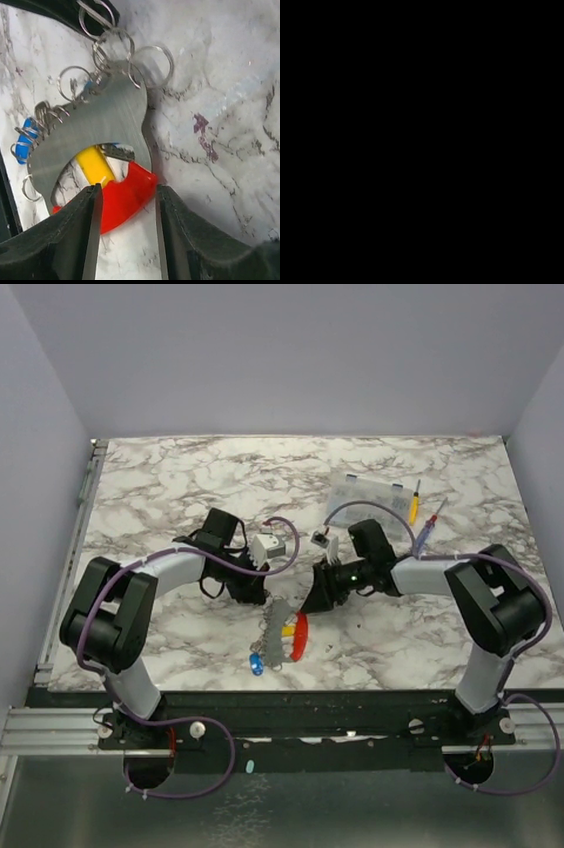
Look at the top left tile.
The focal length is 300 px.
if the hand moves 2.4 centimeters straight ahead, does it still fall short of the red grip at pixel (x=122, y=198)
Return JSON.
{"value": false}

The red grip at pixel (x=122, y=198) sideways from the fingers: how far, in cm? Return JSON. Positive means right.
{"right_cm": -0.4}

